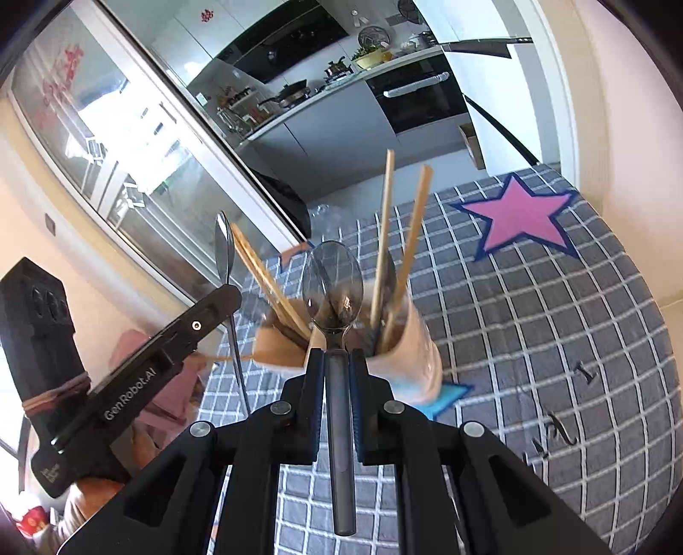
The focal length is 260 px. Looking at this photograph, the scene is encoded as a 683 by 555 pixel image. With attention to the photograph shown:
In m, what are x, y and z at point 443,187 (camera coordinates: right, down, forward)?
(0.656, -0.625, 1.393)

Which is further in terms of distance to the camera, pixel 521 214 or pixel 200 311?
pixel 521 214

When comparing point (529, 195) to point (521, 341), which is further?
point (529, 195)

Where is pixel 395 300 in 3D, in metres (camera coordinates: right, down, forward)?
(0.047, 0.007, 0.199)

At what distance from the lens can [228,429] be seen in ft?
0.24

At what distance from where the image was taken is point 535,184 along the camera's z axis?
337 mm

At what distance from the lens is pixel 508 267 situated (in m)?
0.29

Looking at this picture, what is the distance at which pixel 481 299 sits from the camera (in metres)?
0.29

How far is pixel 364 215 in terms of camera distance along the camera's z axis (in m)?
1.63

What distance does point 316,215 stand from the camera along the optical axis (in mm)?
1144

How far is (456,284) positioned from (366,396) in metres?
0.29

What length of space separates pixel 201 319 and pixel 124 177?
73.5 centimetres

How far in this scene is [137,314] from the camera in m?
1.17

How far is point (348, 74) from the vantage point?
4.741ft

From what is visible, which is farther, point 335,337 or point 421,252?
point 421,252

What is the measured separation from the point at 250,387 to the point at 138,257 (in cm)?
81.8

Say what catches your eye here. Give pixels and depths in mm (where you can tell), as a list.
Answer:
- desk [555,342]: 205 mm
- kitchen counter [330,91]: 1400 mm
- metal spoon [224,252]
- cup [410,354]: 187 mm

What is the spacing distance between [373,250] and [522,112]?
0.48m
